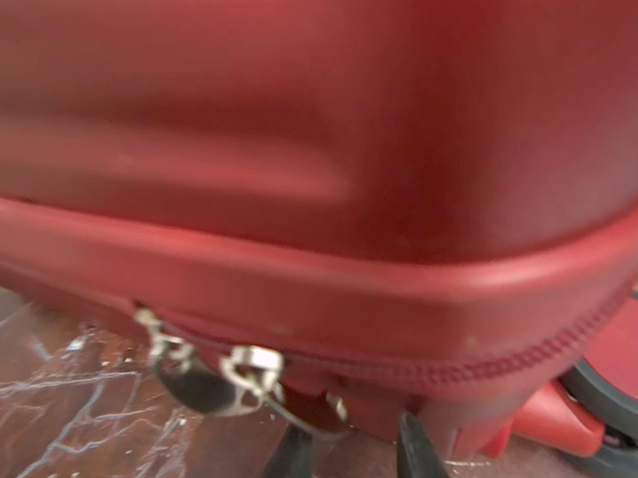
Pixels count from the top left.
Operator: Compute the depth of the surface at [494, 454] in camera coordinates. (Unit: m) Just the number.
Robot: 0.118
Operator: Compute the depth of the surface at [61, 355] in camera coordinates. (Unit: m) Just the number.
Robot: 0.241
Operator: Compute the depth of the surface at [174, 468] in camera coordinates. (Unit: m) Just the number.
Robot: 0.174
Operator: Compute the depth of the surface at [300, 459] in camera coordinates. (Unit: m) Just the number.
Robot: 0.077
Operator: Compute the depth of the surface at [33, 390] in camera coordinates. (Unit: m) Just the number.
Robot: 0.228
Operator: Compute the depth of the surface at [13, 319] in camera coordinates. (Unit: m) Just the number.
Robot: 0.277
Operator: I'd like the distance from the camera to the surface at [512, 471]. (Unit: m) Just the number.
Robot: 0.134
